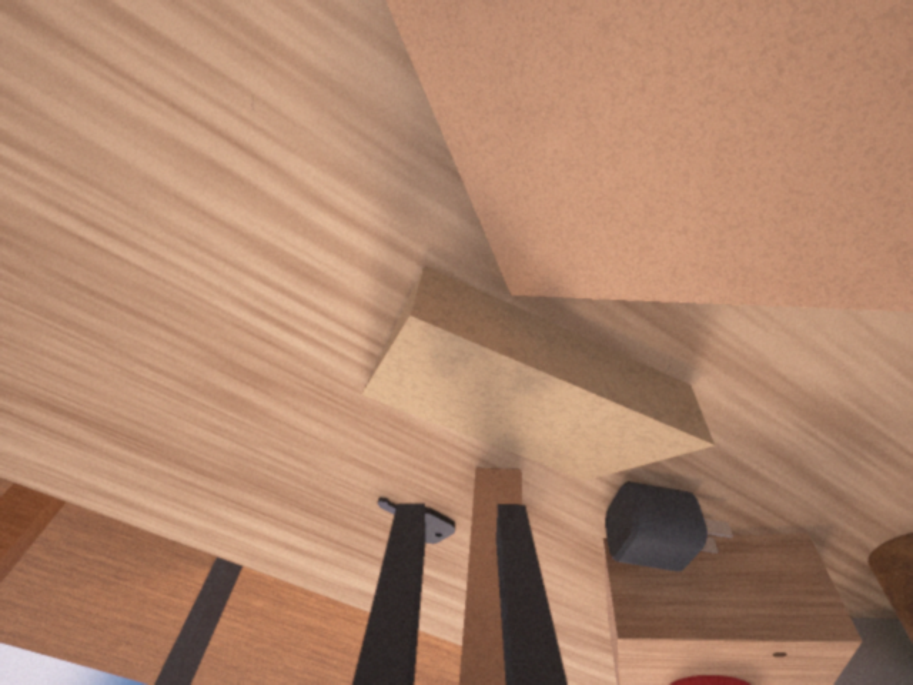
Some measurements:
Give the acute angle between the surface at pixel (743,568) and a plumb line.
0°
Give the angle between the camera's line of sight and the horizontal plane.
51°
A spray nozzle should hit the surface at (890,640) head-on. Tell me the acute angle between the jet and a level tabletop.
9°
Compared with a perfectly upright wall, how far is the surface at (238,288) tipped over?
90°
